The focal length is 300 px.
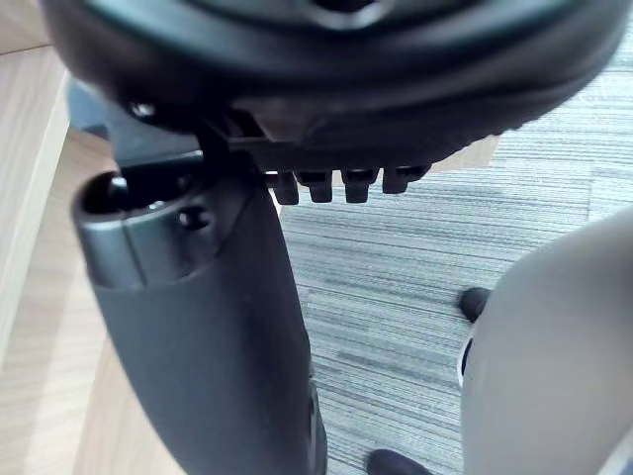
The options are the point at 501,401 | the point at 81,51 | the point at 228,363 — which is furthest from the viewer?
the point at 501,401

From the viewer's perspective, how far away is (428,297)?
1.940 feet

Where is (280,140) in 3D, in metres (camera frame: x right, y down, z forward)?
(-0.009, -0.020, 0.061)

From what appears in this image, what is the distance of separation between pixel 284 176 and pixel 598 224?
0.155 m

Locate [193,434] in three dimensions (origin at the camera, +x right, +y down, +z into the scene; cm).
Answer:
(-2.9, 4.3, 6.7)

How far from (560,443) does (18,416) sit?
86.2 cm

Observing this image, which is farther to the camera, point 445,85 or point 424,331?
point 424,331

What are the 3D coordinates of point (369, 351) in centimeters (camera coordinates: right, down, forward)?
(9.5, 22.5, 60.8)

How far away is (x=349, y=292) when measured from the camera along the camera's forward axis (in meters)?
0.642

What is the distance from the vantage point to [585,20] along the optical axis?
43 mm

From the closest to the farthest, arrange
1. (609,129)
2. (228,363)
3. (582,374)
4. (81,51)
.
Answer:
(81,51), (228,363), (582,374), (609,129)

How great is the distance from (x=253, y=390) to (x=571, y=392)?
11.6 centimetres

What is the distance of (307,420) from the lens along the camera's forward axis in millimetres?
88

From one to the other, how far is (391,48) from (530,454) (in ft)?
0.480

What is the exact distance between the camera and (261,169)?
2.87 inches

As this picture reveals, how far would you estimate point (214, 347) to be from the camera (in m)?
0.061

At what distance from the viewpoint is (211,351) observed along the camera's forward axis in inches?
2.40

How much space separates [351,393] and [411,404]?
0.116 metres

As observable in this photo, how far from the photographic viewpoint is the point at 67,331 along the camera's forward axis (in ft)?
2.108

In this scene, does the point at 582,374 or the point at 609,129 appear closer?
the point at 582,374

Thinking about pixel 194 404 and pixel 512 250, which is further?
pixel 512 250

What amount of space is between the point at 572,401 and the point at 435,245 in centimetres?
51.9

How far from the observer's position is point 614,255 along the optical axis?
121mm
